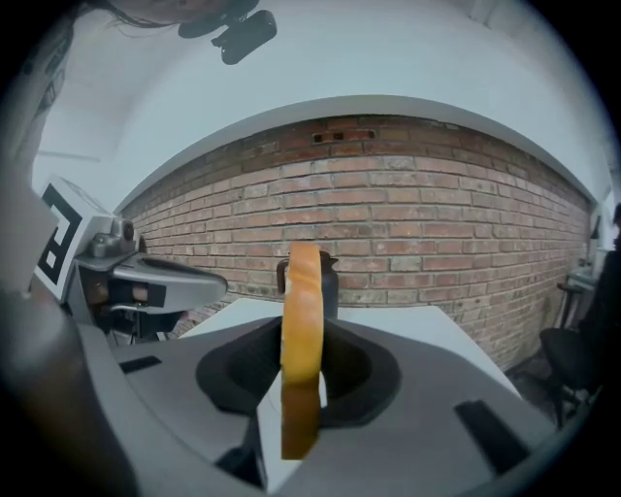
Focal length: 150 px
From where this photo was taken, how far away is point (x=387, y=199)? Answer: About 44 cm
Camera distance of point (x=397, y=193)? Answer: About 43 cm
Quick one: depth of point (x=312, y=154)? Answer: About 47 cm
Measure point (x=312, y=154) to point (x=300, y=131), straight line. Answer: About 12 cm
Give the 3D distance separating point (x=387, y=199) and point (x=397, y=193). Answer: About 4 cm
In this picture, how far from the camera is point (x=318, y=186)? Answer: About 48 cm
How much distance lies between point (x=318, y=186) and point (x=346, y=210), point to point? Answer: About 13 cm
